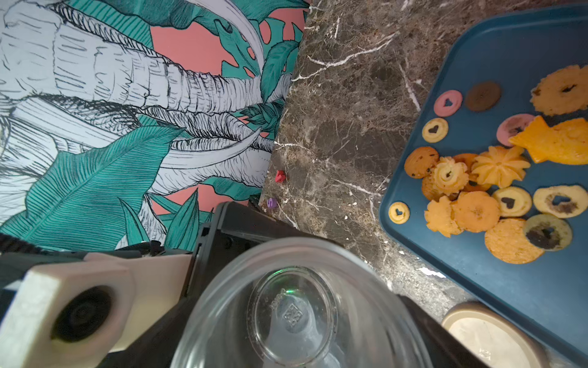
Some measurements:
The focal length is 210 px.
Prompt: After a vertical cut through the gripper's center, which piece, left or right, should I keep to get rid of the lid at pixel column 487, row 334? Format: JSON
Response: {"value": "left"}

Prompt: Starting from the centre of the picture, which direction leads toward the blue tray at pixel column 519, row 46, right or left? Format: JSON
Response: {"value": "right"}

